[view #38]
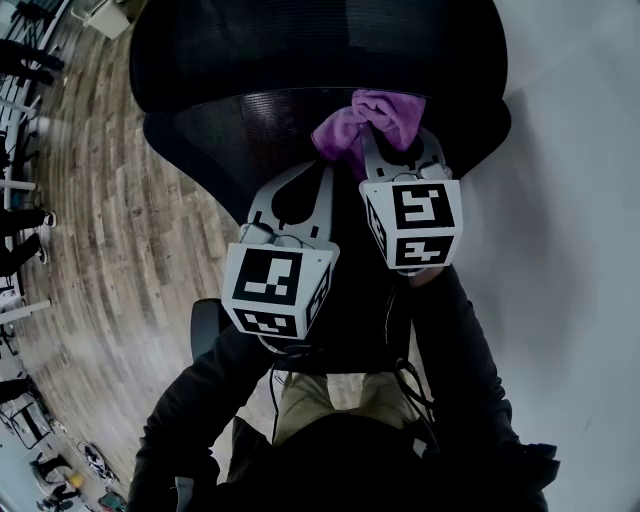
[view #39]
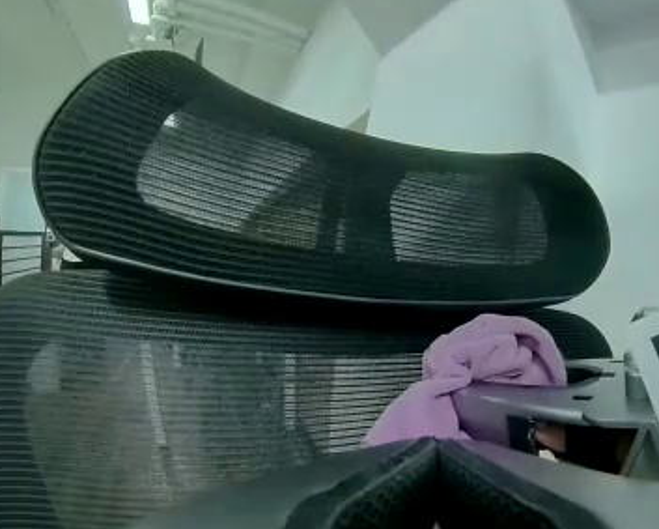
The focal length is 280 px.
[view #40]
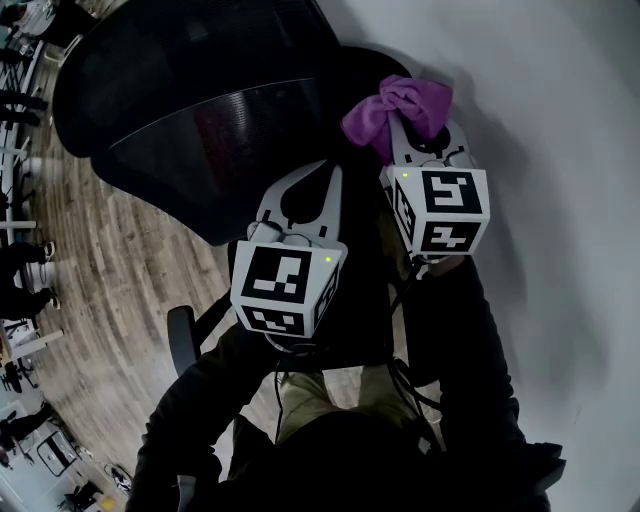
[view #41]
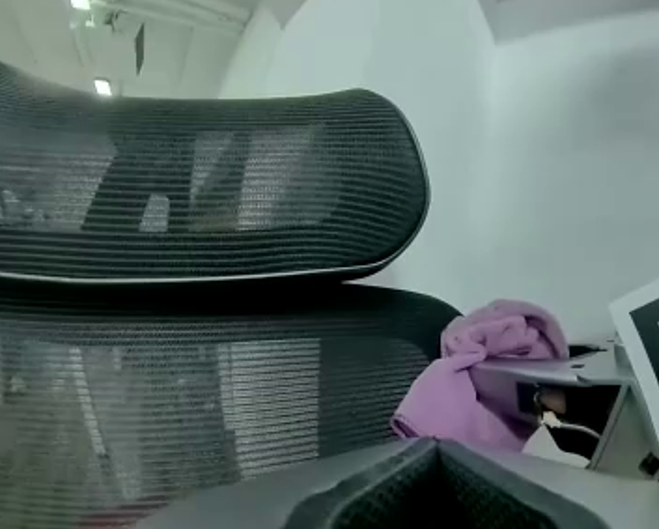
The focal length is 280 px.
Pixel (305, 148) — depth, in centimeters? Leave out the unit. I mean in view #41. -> 17.7
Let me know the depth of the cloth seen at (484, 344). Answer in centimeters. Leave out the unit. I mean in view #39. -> 14.6
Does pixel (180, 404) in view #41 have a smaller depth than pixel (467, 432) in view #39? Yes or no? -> No
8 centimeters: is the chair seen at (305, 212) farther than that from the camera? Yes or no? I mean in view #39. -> Yes
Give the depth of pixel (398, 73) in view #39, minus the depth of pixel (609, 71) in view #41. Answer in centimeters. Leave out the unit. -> 34.0
